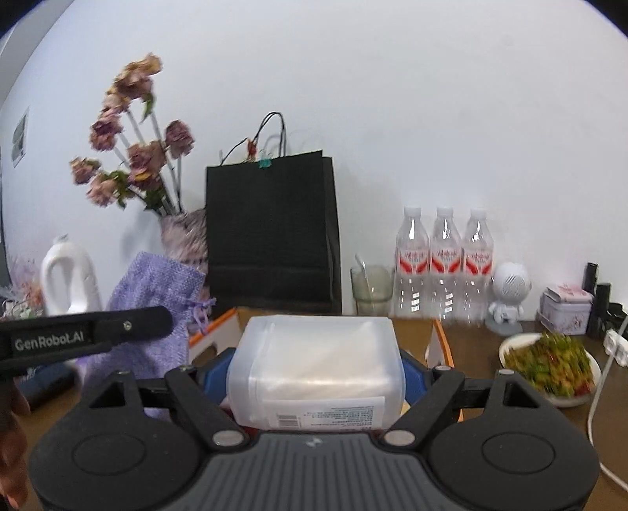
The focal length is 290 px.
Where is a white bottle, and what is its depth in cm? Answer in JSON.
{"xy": [413, 240], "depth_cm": 50.9}
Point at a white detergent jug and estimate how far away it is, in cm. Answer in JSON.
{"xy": [77, 267], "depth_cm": 39.9}
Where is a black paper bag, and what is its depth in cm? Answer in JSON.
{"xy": [273, 240], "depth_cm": 52.0}
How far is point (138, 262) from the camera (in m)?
0.18
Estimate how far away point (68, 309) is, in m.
0.40
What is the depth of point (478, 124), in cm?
44.4
